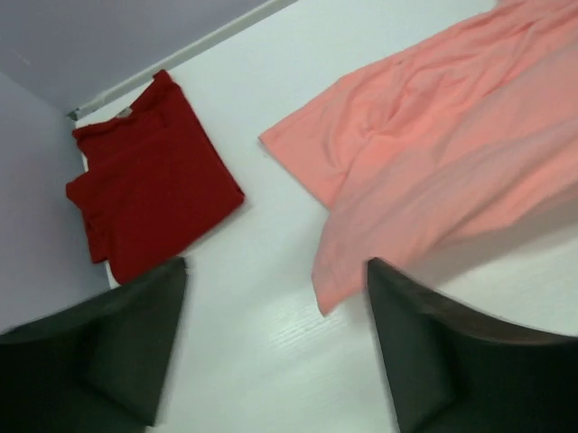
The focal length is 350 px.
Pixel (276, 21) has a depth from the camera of 0.59 m.
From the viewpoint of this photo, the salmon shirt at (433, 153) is 0.44 m away.
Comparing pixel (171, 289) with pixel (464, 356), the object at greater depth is pixel (171, 289).
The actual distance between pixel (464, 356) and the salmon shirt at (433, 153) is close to 0.42 m.
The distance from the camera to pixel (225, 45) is 0.60 m.
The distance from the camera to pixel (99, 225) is 0.50 m.
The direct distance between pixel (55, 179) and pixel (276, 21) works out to 0.43 m.
